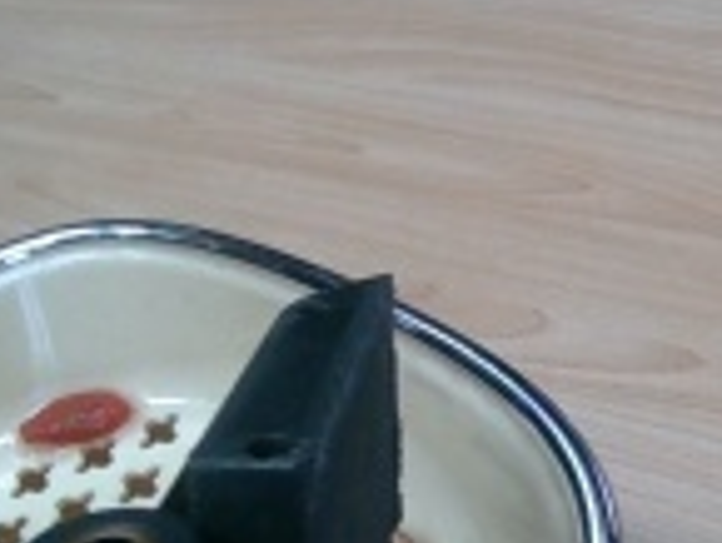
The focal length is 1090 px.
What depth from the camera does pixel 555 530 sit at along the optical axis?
12.3cm

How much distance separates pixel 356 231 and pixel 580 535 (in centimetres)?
27.4

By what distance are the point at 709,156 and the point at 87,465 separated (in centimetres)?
24.9

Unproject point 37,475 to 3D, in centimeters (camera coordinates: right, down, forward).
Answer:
(-5.3, 3.4, 18.8)

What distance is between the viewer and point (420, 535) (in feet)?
0.497

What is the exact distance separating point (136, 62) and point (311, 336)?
466 mm

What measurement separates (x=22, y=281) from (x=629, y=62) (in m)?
0.291

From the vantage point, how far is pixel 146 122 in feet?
1.602

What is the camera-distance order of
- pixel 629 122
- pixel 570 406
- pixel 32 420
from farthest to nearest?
pixel 629 122 → pixel 570 406 → pixel 32 420

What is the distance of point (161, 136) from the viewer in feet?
1.558

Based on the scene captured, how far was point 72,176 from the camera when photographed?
471mm

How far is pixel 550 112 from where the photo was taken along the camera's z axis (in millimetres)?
408

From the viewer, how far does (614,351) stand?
30.8 centimetres

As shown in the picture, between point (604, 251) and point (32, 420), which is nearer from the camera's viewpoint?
point (32, 420)

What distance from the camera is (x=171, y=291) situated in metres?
0.182

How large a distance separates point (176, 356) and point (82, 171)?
0.992ft

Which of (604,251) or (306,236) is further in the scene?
(306,236)

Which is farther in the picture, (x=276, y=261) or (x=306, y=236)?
(x=306, y=236)

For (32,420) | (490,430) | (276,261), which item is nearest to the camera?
(490,430)

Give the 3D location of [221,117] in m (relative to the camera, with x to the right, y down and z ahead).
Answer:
(-0.057, -0.065, 0.473)

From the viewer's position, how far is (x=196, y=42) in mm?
533

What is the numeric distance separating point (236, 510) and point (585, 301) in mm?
266

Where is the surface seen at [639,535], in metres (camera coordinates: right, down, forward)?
(0.069, 0.066, 0.260)
